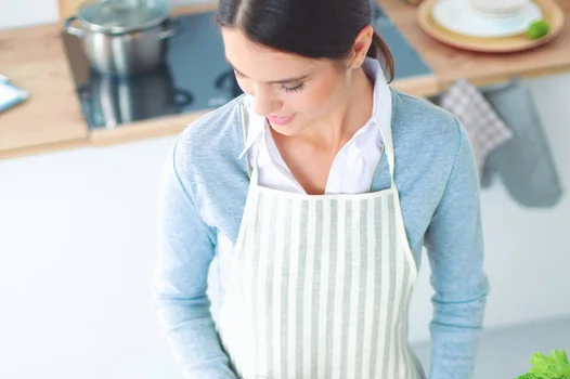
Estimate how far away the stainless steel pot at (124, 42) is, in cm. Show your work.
Edges: (64, 30), (172, 30)
True size ≈ 27.0 cm
Size in the image = 172 - 64 = 108 px
Focal length ≈ 970 px
Depth = focal length * true size / size in the image = 970 * 27.0 / 108 = 242.5 cm
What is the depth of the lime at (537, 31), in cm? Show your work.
Edges: (526, 36), (548, 24)
True size ≈ 6.6 cm
Size in the image = sqrt((548 - 526)^2 + (36 - 24)^2) = 25 px
Depth = focal length * true size / size in the image = 970 * 6.6 / 25 = 256.1 cm
